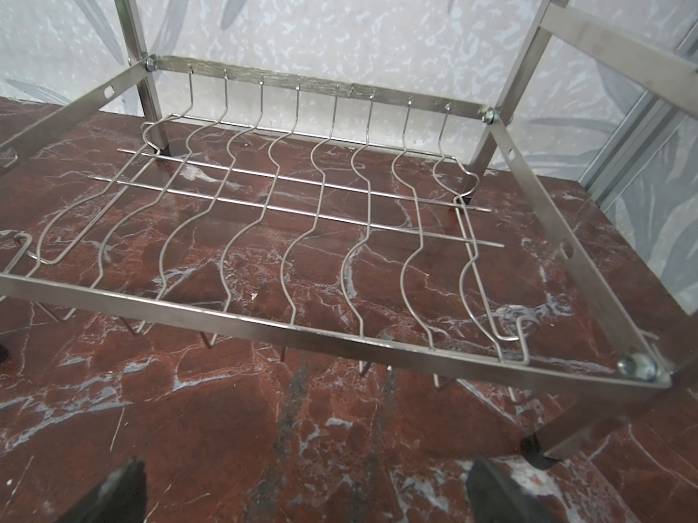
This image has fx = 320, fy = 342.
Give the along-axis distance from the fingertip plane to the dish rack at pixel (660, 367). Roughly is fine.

3 cm

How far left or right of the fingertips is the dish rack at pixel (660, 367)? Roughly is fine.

right 13 cm

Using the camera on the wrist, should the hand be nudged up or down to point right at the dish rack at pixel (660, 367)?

up

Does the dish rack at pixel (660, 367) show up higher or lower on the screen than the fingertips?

higher

